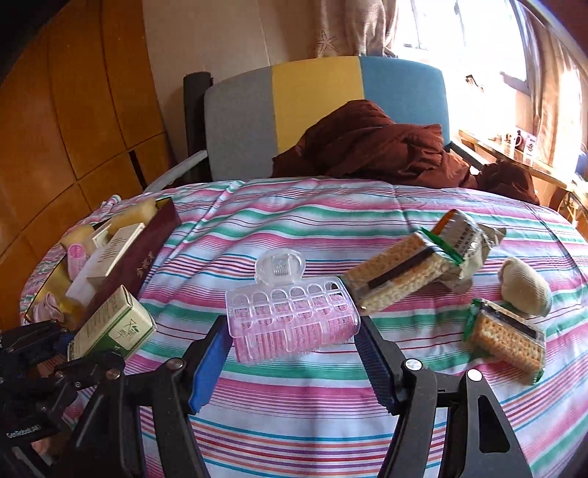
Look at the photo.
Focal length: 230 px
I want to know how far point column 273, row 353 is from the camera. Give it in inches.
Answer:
Around 3.9 inches.
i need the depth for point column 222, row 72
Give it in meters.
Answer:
Around 0.897 meters.
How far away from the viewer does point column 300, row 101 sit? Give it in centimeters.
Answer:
Around 76.1 centimeters.
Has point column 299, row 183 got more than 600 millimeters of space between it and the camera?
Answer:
Nope.
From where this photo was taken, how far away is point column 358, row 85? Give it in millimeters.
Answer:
Around 675 millimeters.
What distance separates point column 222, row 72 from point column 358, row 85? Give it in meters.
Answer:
Around 0.772 meters.
